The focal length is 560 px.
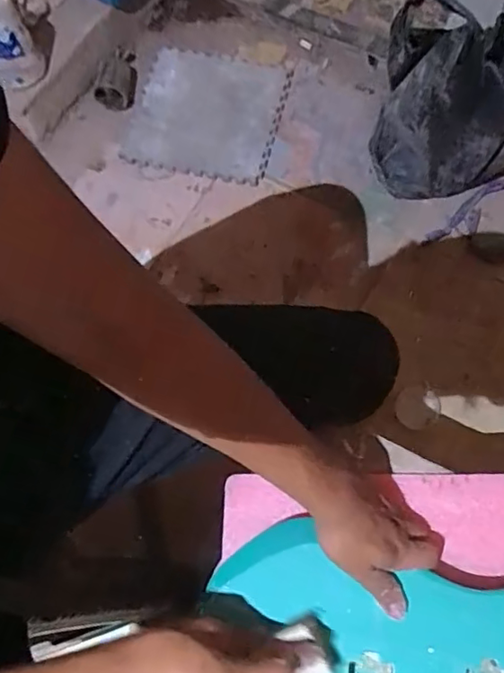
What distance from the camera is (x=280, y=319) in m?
0.540

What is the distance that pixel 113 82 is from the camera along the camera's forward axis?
4.258 ft

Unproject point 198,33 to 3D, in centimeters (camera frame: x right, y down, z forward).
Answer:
(-9.6, -65.7, 132.9)

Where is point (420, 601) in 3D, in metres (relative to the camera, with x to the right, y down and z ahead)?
(0.153, 0.234, 0.456)

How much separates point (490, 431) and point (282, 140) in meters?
0.717

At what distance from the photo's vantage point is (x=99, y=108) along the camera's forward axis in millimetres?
1241

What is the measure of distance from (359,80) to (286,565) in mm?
1064

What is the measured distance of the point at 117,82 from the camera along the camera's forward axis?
1.307 m

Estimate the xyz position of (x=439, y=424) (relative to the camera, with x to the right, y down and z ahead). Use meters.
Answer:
(0.342, 0.161, 0.940)

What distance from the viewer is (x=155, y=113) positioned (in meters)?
1.232

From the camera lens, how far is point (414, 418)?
0.942 meters

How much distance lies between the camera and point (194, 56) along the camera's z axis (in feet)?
4.274

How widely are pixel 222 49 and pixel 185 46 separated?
0.090 meters

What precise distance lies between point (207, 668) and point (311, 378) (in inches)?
10.29

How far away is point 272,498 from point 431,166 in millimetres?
753

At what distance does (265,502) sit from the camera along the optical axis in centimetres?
54.9

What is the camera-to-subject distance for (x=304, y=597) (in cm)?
47.1
